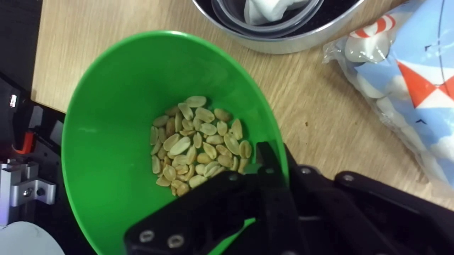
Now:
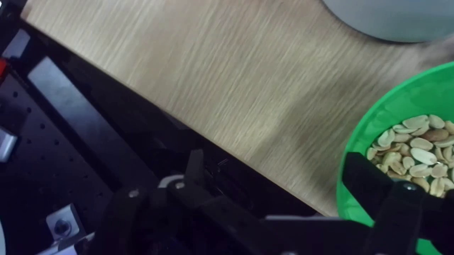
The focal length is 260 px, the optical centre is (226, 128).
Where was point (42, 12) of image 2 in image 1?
[44, 93]
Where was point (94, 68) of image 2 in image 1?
hidden
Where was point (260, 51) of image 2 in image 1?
hidden
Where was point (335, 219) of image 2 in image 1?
on the gripper
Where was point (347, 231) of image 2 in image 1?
on the gripper
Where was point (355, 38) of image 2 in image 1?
[262, 53]
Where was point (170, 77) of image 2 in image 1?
hidden
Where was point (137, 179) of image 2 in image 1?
hidden
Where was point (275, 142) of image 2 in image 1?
hidden
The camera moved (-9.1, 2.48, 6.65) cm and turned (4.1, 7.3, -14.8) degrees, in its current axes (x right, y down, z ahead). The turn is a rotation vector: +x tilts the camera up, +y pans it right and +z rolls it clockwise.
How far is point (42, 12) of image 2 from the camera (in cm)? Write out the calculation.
Match in image 1: (44, 93)
Lens distortion: small
Without the rotation = (44, 93) rotated by (-4.1, -7.3, 14.8) degrees = (8, 55)
Parallax in y = 55 − 12 = 43 px
Pixels from centre = 55 − 128 = -73 px
Depth = (focal length × move down − pixels from centre × move ahead) / parallax = (260 × 2.48 − (-73) × 6.65) / 43 = (644.8 − (-485.45)) / 43 = 1130.25 / 43 = 26.3 cm
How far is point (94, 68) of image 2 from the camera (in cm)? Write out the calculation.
Match in image 1: hidden, so can't triangulate
Depth by eye ≈ 28.3 cm
